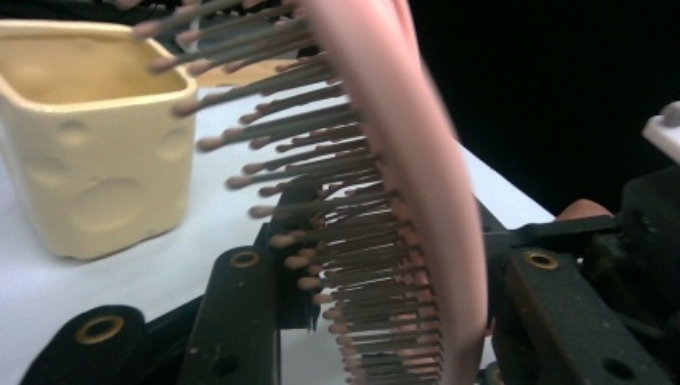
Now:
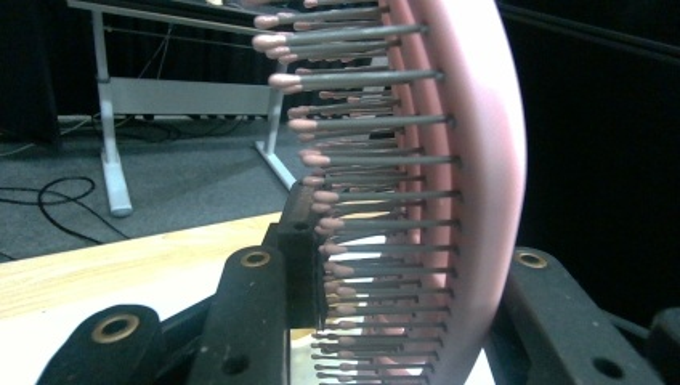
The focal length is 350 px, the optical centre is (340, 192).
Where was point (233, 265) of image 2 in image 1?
on the gripper
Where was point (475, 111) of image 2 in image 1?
moved
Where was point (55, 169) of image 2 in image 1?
out of view
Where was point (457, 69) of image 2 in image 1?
moved
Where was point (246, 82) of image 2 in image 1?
out of view
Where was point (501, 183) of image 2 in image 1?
moved
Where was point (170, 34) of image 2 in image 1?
out of view
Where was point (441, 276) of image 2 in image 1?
moved
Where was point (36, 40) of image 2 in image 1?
out of view
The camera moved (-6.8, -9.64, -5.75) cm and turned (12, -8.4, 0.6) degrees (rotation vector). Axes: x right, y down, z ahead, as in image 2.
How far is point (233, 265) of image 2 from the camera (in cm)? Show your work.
Same point in image 1: it moves with the camera, so can't triangulate
Depth ≈ 7.3 cm
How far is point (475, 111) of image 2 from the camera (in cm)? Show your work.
Same point in image 1: it moved, so can't triangulate
Depth ≈ 5.4 cm
